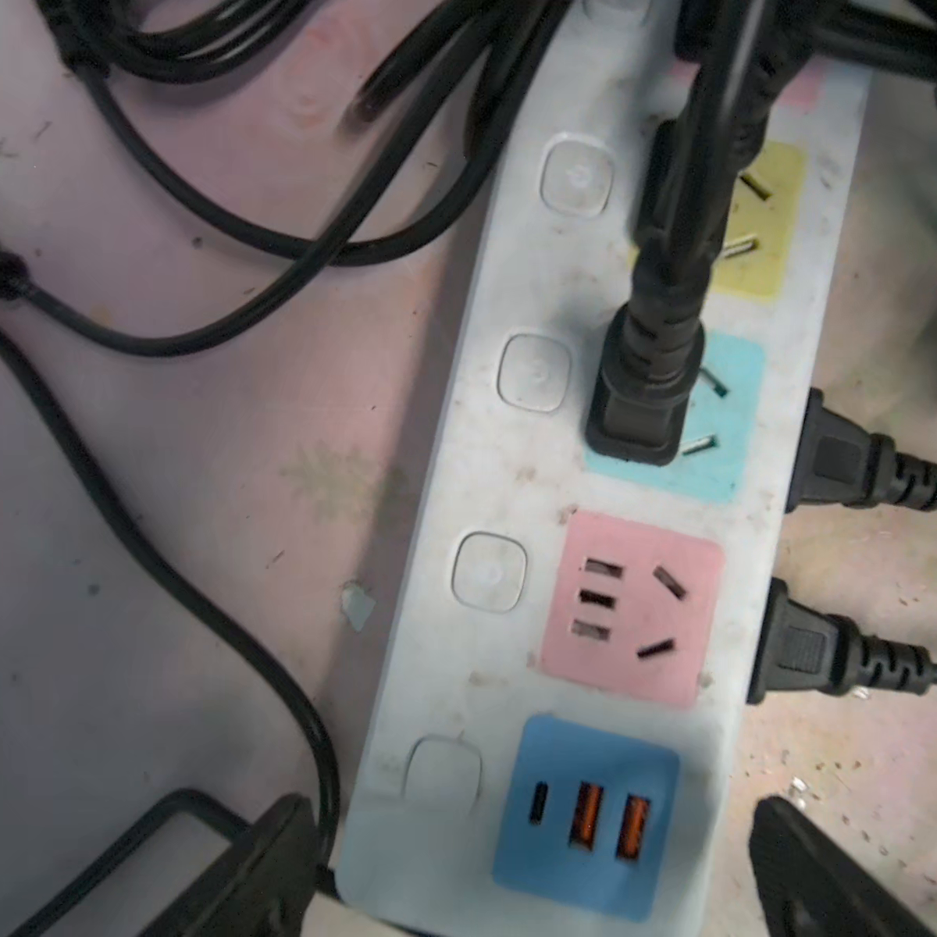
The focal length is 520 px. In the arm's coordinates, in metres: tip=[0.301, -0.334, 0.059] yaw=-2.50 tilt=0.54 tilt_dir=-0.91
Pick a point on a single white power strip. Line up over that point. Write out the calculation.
Single white power strip: at (436, 672)
Spot straight below the gripper: (536, 772)
Offset right in the picture ≈ -0.020 m
Offset up in the picture ≈ 0.019 m
Picture right, in the arm's axes = (cos(yaw), sin(yaw)) = (cos(-2.50), sin(-2.50)) = (-0.801, -0.598)
Picture up, in the arm's axes = (-sin(yaw), cos(yaw)) = (0.598, -0.801)
Move = offset right * picture right + offset up * picture up = -0.020 * (-0.801, -0.598) + 0.019 * (0.598, -0.801) = (0.027, -0.003) m
New position = tip + move = (0.301, -0.334) + (0.027, -0.003) = (0.328, -0.337) m
Distance to move = sqrt(0.027^2 + (-0.003)^2) = 0.027 m
Already lined up (within 0.02 m)? 0.027 >= 0.02, so no
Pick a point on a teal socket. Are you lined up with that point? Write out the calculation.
Teal socket: at (728, 454)
Spot straight below the gripper: (536, 772)
Offset right in the picture ≈ 0.041 m
Offset up in the picture ≈ 0.060 m
Picture right, in the arm's axes = (cos(yaw), sin(yaw)) = (cos(-2.50), sin(-2.50)) = (-0.801, -0.598)
Picture up, in the arm's axes = (-sin(yaw), cos(yaw)) = (0.598, -0.801)
Move = offset right * picture right + offset up * picture up = 0.041 * (-0.801, -0.598) + 0.060 * (0.598, -0.801) = (0.003, -0.073) m
New position = tip + move = (0.301, -0.334) + (0.003, -0.073) = (0.304, -0.407) m
Distance to move = sqrt(0.003^2 + (-0.073)^2) = 0.073 m
Lined up (within 0.02 m)? 0.073 >= 0.02, so no
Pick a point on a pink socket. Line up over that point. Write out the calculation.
Pink socket: at (632, 607)
Spot straight below the gripper: (536, 772)
Offset right in the picture ≈ 0.021 m
Offset up in the picture ≈ 0.031 m
Picture right, in the arm's axes = (cos(yaw), sin(yaw)) = (cos(-2.50), sin(-2.50)) = (-0.801, -0.598)
Picture up, in the arm's axes = (-sin(yaw), cos(yaw)) = (0.598, -0.801)
Move = offset right * picture right + offset up * picture up = 0.021 * (-0.801, -0.598) + 0.031 * (0.598, -0.801) = (0.002, -0.037) m
New position = tip + move = (0.301, -0.334) + (0.002, -0.037) = (0.303, -0.371) m
Distance to move = sqrt(0.002^2 + (-0.037)^2) = 0.037 m
Already lined up (within 0.02 m)? 0.037 >= 0.02, so no
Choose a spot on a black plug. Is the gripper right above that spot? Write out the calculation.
Black plug: at (639, 397)
Spot straight below the gripper: (536, 772)
Offset right in the picture ≈ 0.019 m
Offset up in the picture ≈ 0.067 m
Picture right, in the arm's axes = (cos(yaw), sin(yaw)) = (cos(-2.50), sin(-2.50)) = (-0.801, -0.598)
Picture up, in the arm's axes = (-sin(yaw), cos(yaw)) = (0.598, -0.801)
Move = offset right * picture right + offset up * picture up = 0.019 * (-0.801, -0.598) + 0.067 * (0.598, -0.801) = (0.025, -0.065) m
New position = tip + move = (0.301, -0.334) + (0.025, -0.065) = (0.326, -0.399) m
Distance to move = sqrt(0.025^2 + (-0.065)^2) = 0.070 m
Lined up (within 0.02 m)? 0.070 >= 0.02, so no
